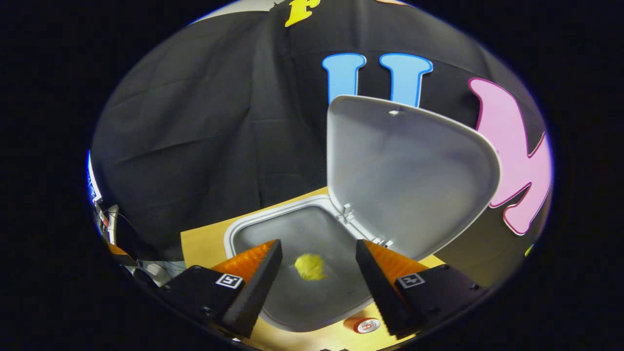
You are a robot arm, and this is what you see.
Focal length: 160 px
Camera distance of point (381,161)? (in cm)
14 cm
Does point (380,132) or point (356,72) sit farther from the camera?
point (356,72)
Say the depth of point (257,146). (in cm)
70 cm
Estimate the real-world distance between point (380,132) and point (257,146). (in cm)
68 cm
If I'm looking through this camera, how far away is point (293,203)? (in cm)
25 cm
